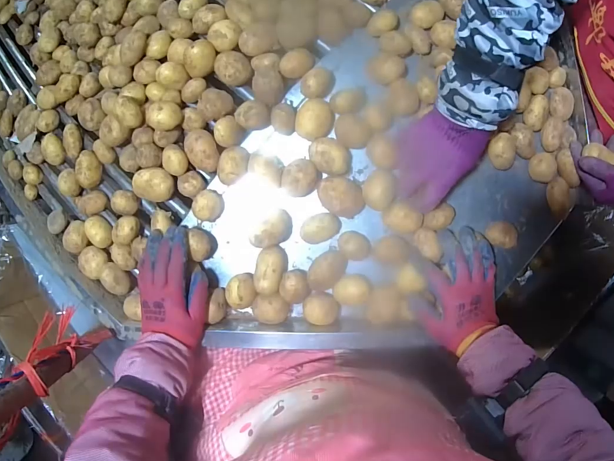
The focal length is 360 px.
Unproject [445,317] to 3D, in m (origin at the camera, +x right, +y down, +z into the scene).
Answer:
(0.171, 0.109, 0.420)

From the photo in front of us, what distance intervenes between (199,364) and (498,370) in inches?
15.28

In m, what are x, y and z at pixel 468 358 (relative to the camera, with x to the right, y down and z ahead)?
(0.194, 0.157, 0.391)

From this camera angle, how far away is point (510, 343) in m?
0.368

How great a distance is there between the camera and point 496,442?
32.4cm

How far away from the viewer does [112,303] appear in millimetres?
501

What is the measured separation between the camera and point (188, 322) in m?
0.438

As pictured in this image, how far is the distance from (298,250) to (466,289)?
0.230 m

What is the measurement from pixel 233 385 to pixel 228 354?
5.0cm

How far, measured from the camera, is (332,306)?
18.99 inches

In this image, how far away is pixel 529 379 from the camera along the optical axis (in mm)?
329

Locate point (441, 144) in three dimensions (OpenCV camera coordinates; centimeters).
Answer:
(14.9, -10.1, 38.6)

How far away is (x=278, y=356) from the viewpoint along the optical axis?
50.8 centimetres

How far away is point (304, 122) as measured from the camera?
453 millimetres

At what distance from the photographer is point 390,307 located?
18.66 inches

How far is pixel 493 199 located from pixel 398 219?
155 mm

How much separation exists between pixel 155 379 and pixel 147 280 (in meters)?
0.138
